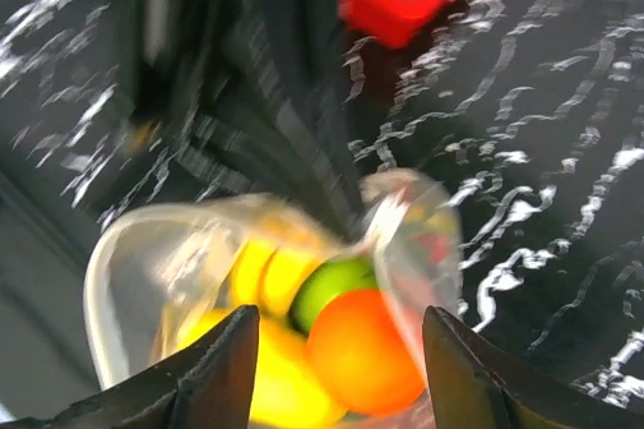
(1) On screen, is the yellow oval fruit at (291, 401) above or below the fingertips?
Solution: below
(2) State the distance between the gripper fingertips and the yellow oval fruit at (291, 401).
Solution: 171 mm
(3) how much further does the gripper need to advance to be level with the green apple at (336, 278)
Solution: 115 mm
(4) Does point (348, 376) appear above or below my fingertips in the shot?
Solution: below
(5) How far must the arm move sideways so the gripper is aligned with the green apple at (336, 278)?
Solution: left by 4 mm
